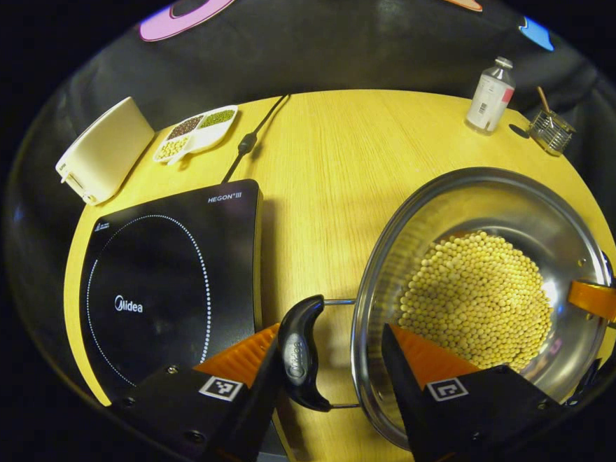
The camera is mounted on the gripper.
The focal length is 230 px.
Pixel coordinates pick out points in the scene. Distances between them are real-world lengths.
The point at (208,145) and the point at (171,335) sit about 30 cm from each other.
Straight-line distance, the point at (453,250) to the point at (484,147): 23 cm.
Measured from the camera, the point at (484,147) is 24 cm away.
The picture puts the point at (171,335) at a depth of 13 cm.
